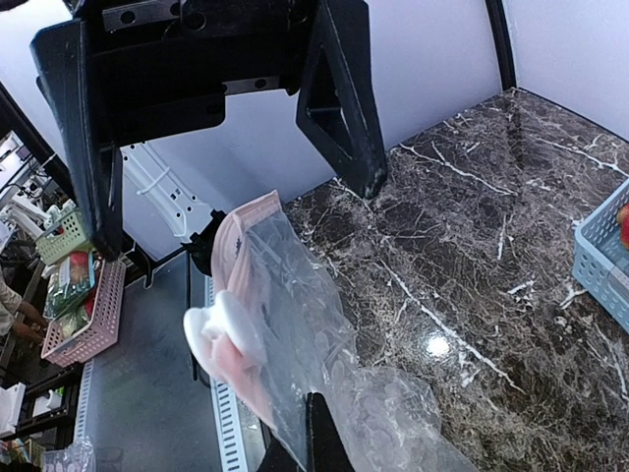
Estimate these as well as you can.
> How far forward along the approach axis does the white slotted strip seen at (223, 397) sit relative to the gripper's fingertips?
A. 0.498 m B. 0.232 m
B. 0.232 m
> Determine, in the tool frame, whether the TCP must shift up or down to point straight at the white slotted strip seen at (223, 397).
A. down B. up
A. down
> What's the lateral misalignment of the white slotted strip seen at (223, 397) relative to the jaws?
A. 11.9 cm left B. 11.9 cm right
A. 11.9 cm left
